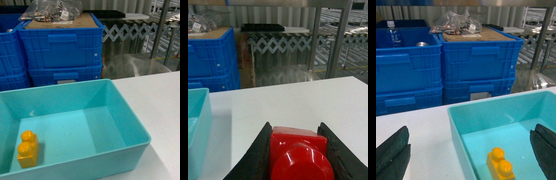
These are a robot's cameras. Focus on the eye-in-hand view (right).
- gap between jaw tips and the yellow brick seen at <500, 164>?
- roughly 22.5 cm
